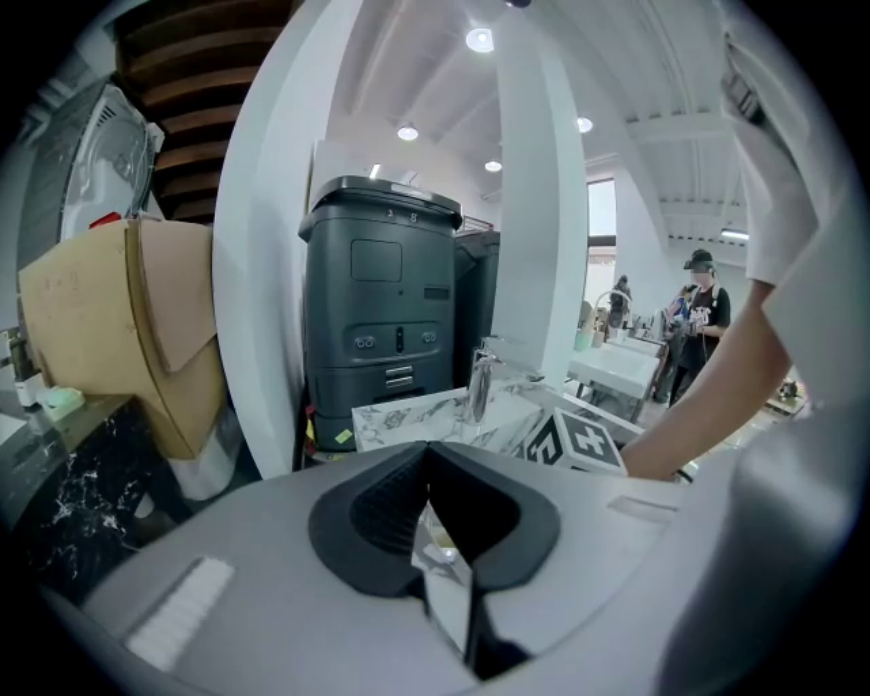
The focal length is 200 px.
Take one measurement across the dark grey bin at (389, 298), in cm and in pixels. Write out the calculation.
Actual span ≈ 52.8 cm
Edges: (303, 313), (454, 313)
Span in pixels = 454 - 303 = 151 px
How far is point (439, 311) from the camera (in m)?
0.743
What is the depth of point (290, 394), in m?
0.753
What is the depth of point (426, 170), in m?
4.370
